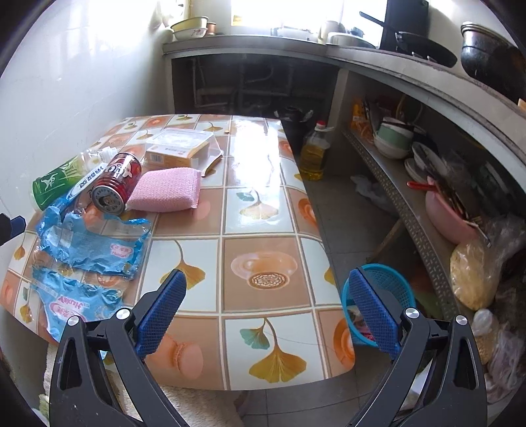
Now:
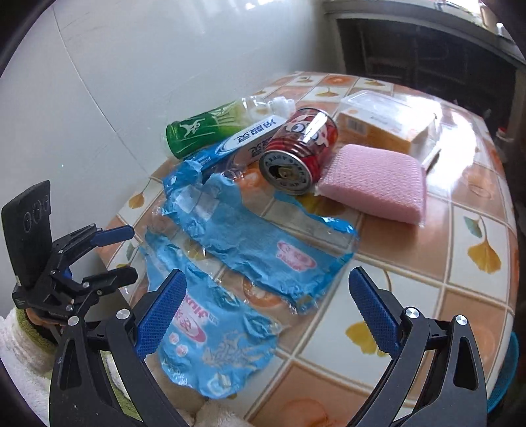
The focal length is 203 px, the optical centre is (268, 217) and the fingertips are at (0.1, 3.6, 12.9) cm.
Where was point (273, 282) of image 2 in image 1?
[112, 268]
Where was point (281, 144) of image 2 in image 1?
[102, 181]
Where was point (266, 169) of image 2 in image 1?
[97, 201]
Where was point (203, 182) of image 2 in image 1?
[62, 221]
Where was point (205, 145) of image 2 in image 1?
[60, 195]
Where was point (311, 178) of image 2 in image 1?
[122, 200]
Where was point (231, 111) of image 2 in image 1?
[74, 164]
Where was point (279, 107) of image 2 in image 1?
[106, 156]
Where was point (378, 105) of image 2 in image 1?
[172, 138]
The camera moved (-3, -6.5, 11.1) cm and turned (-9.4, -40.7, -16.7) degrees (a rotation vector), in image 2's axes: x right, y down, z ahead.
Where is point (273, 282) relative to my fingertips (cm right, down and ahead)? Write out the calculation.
Same point in image 1: (112, 268)
Lens distortion: large, but it has little effect on this depth
Corrected for the turn = (112, 268) rotated by (9.4, 40.7, 16.7) degrees = (277, 208)
Parallax in y = 208 - 282 = -74 px
Pixels from centre = 208 - 217 = -9 px
Depth = (focal length * move down - pixels from centre * move ahead) / parallax = (203 * (-6.5) - (-9) * 11.1) / (-74) = (-1319.5 - (-99.9)) / (-74) = -1219.6 / (-74) = 16.5 cm
Right of the camera: about 0.4 cm
Down from the camera: about 5.5 cm
From the fingertips = (right, down, depth) - fingertips = (0.4, 5.5, 16.5) - (0.1, 3.6, 12.9) = (0.3, 1.9, 3.6) cm
Between the fingers? no
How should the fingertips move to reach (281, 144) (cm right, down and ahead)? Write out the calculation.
Same point in image 1: (102, 181)
Lens distortion: too large to triangulate
Depth: about 17.8 cm
Right of the camera: about 1.2 cm
Down from the camera: about -6.7 cm
From the fingertips = (right, down, depth) - fingertips = (1.2, -6.7, 17.8) - (0.1, 3.6, 12.9) = (1.1, -10.3, 4.9) cm
Between the fingers? no
